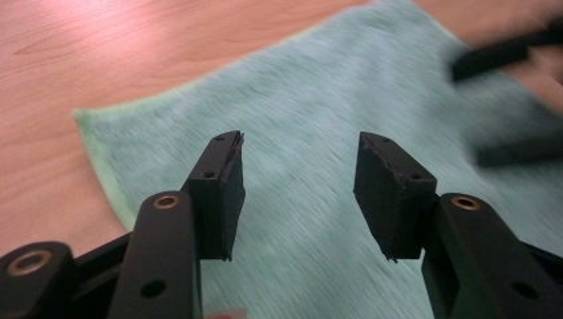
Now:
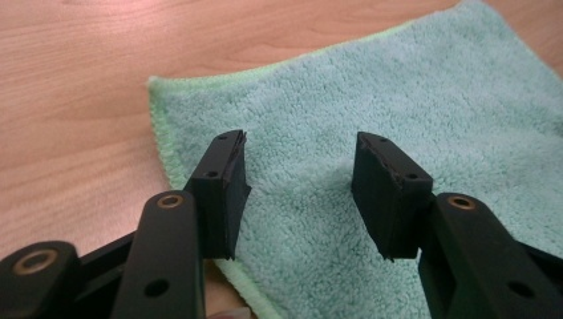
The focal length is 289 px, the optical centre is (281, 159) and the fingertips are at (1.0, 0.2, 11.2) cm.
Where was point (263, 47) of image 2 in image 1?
[185, 62]
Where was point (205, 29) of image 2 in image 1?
[134, 56]
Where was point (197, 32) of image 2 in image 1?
[128, 59]
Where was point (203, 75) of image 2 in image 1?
[132, 95]
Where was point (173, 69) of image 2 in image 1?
[106, 93]
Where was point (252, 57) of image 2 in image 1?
[176, 73]
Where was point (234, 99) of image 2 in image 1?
[160, 112]
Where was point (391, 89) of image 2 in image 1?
[302, 83]
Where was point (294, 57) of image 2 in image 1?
[213, 68]
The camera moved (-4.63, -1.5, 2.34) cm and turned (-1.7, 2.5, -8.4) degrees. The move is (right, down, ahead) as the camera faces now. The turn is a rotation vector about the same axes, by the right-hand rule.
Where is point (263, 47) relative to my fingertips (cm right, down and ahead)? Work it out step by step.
Same point in image 1: (185, 62)
Lens distortion: small
Without the rotation = (185, 62) rotated by (1.7, -2.5, 8.4) degrees = (186, 37)
Shift in x = 186 - 263 = -77 px
Pixels from centre = 186 - 281 = -95 px
Depth = (focal length × move right - pixels from centre × move ahead) / shift = (289 × (-4.63) - (-95) × 2.34) / (-77) = (-1338.07 - (-222.3)) / (-77) = -1115.77 / (-77) = 14.5 cm
Right of the camera = (x - centre x) × depth / focal length = (263 - 281) × 14.5 / 289 = -0.9 cm
Down from the camera = (y - centre y) × depth / focal length = (47 - 159) × 14.5 / 289 = -5.6 cm
From the fingertips = (right, down, depth) - fingertips = (-0.9, -5.6, 14.5) - (1.0, 0.2, 11.2) = (-1.9, -5.8, 3.3) cm
Between the fingers? no
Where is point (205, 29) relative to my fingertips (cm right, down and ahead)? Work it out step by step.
Same point in image 1: (134, 56)
Lens distortion: small
Without the rotation = (134, 56) rotated by (1.7, -2.5, 8.4) degrees = (134, 22)
Shift in x = 134 - 205 = -71 px
Pixels from centre = 134 - 281 = -147 px
Depth = (focal length × move right - pixels from centre × move ahead) / shift = (289 × (-4.63) - (-147) × 2.34) / (-71) = (-1338.07 - (-343.98)) / (-71) = -994.09 / (-71) = 14.0 cm
Right of the camera = (x - centre x) × depth / focal length = (205 - 281) × 14.0 / 289 = -3.7 cm
Down from the camera = (y - centre y) × depth / focal length = (29 - 159) × 14.0 / 289 = -6.3 cm
From the fingertips = (right, down, depth) - fingertips = (-3.7, -6.3, 14.0) - (1.0, 0.2, 11.2) = (-4.7, -6.5, 2.8) cm
Between the fingers? no
